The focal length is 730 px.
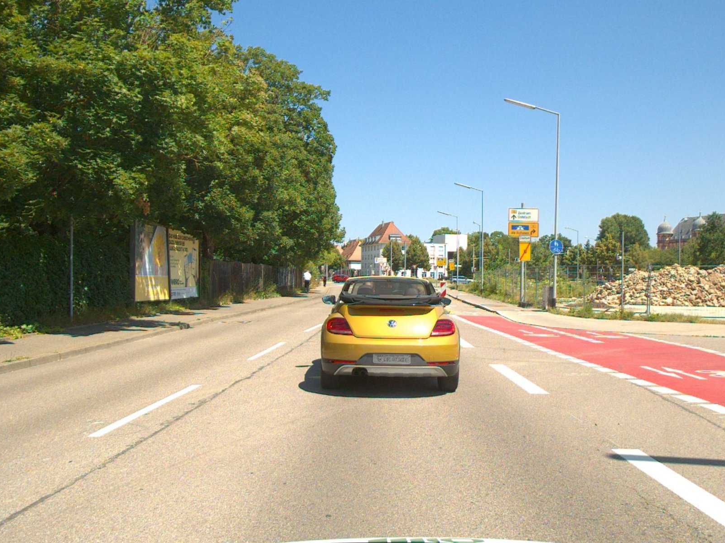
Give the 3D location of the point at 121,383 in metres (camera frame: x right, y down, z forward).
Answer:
(-3.46, 1.54, 10.65)

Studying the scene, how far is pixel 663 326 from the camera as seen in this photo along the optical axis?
81.1 feet

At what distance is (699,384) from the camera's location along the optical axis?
10.8 meters

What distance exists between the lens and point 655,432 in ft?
24.1

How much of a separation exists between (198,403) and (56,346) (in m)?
7.48

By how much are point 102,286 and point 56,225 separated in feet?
9.55

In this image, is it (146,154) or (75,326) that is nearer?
(146,154)

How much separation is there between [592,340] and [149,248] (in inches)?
596

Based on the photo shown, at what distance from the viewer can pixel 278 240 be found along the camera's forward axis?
41.2 m

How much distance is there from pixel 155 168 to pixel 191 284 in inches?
559

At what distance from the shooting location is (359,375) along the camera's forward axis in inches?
332

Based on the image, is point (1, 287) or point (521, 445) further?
point (1, 287)

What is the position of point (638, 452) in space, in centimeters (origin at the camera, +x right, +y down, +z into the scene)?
(246, 154, 644)

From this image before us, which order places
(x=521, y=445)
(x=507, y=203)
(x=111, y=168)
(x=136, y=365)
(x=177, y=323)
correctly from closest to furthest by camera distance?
(x=521, y=445) → (x=136, y=365) → (x=111, y=168) → (x=177, y=323) → (x=507, y=203)

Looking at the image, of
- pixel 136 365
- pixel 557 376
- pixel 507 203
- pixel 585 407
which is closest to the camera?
pixel 585 407

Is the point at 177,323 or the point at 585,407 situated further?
the point at 177,323

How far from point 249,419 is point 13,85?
10.7 meters

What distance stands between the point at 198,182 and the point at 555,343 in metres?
17.2

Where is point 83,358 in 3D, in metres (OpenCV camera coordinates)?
(-5.22, 1.55, 13.87)

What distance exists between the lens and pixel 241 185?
27.4 metres

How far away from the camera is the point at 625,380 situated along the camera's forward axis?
1092 centimetres

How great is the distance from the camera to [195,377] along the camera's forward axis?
36.5 ft

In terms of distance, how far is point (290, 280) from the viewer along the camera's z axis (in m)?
56.6
